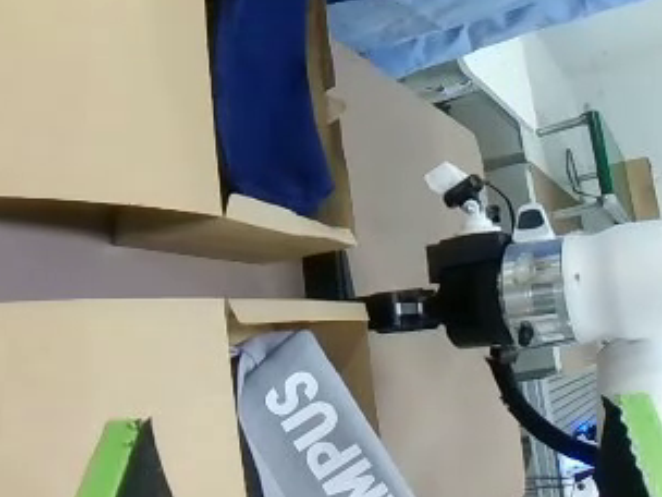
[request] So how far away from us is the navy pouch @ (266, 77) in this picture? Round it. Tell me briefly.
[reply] The z-distance from the camera to the navy pouch @ (266, 77) is 0.55 meters.
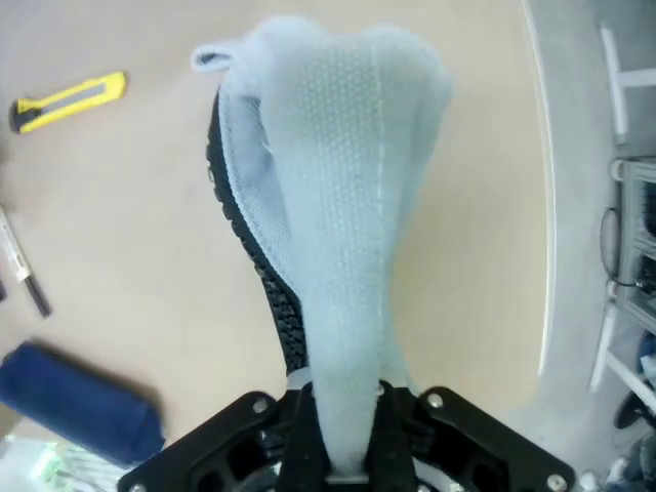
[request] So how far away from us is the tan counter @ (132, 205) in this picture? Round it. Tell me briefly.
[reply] The z-distance from the camera to the tan counter @ (132, 205) is 0.29 meters.
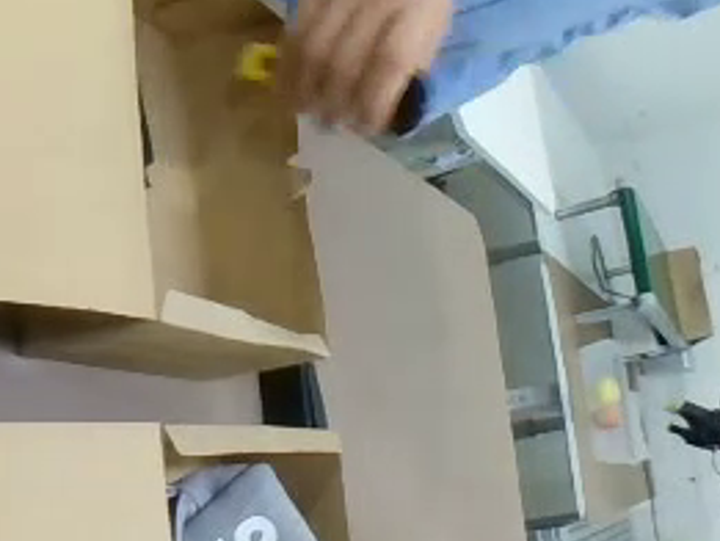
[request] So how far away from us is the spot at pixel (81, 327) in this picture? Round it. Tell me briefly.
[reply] The z-distance from the camera to the spot at pixel (81, 327) is 0.46 meters.
